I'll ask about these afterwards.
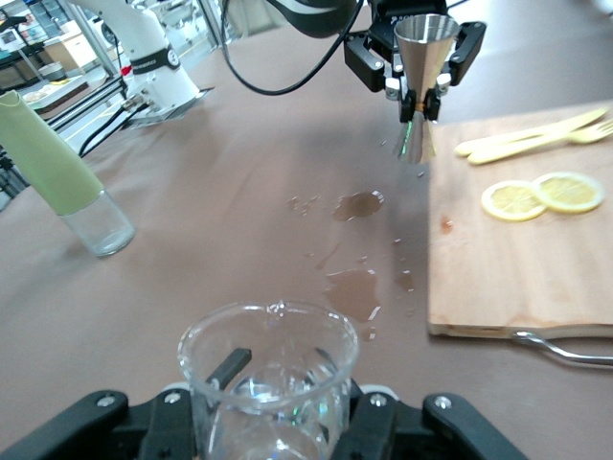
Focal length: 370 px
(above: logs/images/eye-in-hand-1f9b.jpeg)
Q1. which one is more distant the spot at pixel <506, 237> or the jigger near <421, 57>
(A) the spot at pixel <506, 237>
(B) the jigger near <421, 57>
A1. A

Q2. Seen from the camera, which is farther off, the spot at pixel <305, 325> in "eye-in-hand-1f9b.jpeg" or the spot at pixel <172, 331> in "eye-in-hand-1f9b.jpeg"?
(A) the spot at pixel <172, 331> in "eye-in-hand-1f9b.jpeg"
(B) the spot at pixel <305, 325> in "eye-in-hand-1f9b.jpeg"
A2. A

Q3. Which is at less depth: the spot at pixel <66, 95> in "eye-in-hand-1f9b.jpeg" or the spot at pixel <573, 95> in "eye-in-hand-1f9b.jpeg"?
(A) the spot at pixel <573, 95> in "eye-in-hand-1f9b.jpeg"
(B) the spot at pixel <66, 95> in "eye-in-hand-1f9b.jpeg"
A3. A

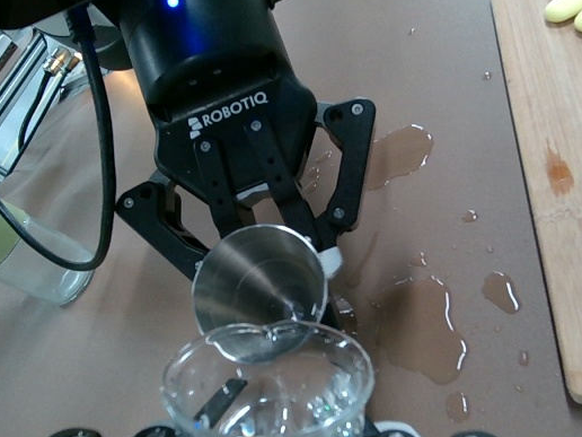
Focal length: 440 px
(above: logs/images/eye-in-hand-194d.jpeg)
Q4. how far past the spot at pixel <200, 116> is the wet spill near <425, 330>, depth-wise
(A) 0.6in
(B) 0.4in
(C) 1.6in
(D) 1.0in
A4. C

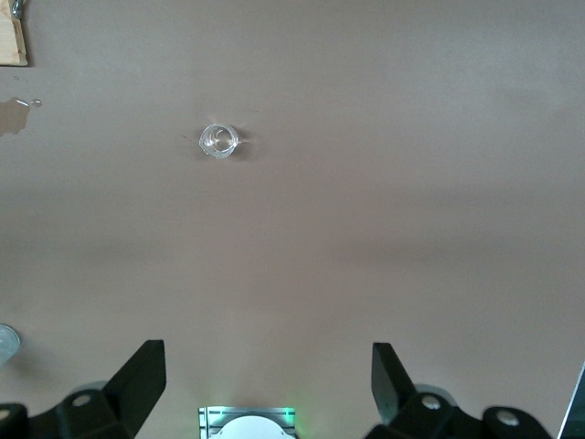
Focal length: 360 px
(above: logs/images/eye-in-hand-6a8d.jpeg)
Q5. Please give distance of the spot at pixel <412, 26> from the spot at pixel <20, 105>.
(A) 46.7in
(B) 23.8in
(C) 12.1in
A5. B

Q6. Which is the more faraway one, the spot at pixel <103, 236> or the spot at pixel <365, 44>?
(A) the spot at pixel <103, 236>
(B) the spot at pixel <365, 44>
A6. A

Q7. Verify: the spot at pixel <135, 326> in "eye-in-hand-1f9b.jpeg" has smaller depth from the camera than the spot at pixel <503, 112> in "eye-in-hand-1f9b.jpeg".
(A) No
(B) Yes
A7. B

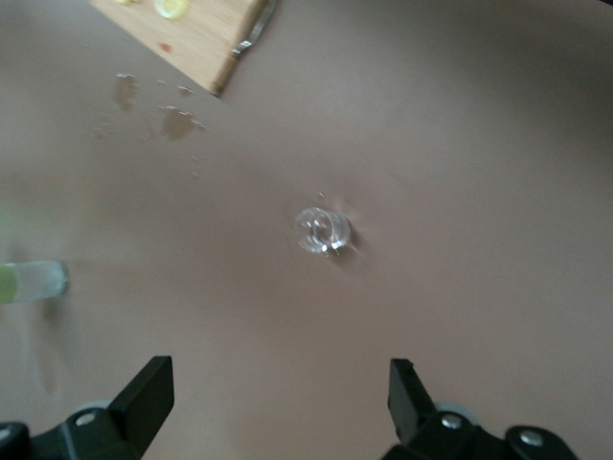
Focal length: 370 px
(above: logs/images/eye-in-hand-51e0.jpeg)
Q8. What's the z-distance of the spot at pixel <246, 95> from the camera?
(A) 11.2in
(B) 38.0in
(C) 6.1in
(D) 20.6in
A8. D

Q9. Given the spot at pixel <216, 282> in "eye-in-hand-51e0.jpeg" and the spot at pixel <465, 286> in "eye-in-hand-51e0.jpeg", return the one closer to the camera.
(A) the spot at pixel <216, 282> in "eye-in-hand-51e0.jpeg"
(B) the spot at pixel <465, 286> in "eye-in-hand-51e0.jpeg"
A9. B

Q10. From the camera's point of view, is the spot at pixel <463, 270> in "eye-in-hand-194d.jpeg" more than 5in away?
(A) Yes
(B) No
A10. A

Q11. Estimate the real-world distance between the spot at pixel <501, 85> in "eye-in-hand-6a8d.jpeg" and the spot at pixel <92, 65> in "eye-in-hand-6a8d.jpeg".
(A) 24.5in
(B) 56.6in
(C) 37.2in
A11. A

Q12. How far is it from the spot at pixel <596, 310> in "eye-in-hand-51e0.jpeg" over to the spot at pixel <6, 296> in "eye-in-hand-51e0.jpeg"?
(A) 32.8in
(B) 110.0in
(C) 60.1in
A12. A

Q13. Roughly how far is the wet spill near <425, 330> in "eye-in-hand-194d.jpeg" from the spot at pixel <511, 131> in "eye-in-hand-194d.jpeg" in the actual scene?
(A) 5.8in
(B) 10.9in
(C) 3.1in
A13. A

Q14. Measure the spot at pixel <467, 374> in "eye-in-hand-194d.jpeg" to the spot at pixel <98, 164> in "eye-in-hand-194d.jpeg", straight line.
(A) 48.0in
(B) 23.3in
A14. B

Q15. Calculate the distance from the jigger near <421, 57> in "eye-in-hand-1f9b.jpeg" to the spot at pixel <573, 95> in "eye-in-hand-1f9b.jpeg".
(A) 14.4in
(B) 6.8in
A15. A

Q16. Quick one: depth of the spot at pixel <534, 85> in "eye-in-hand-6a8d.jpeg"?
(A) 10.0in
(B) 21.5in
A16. B

